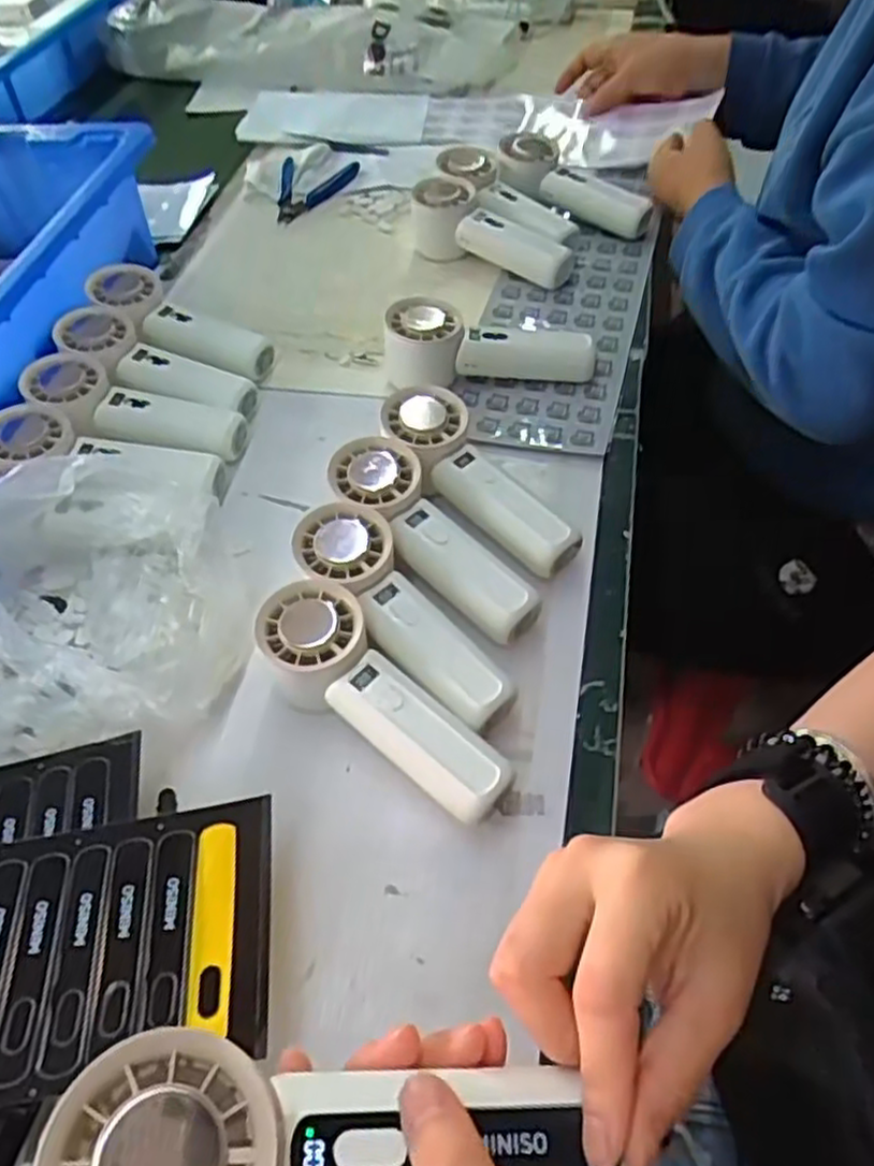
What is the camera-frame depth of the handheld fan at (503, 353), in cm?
62.2
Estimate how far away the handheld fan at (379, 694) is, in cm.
40.7
